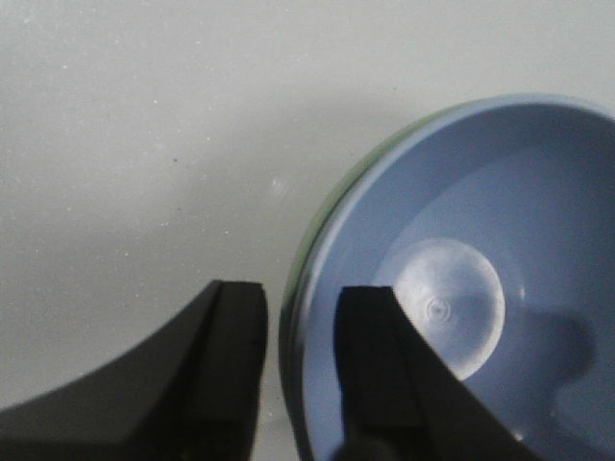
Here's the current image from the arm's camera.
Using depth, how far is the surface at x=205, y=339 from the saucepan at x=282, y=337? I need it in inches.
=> I can't answer that: there isn't a saucepan in the photo.
